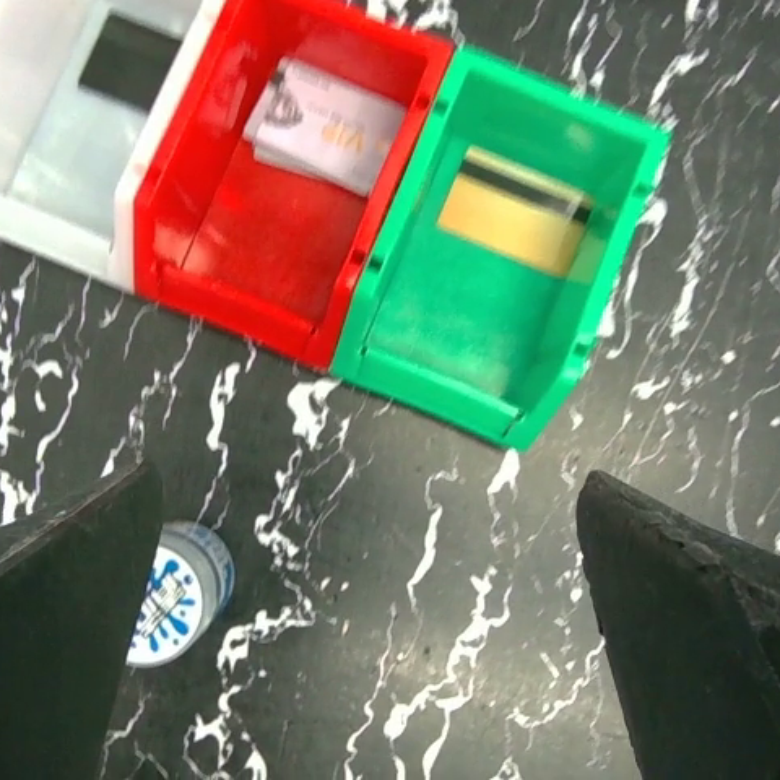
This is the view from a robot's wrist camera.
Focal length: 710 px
Prompt: Is nudging the flat black card located at column 125, row 64 to the left in the camera frame the way to close the gap between it and the gripper?
Options: no | yes
Response: no

Prompt: If this image were displayed mirrored, would the flat black card located at column 125, row 64 show up on the right or left half?
Options: right | left
Response: right

Prompt: If the red bin located at column 252, row 244 were nudged away from the picture's centre line, which way would it travel, right or left?
Options: right | left
Response: left

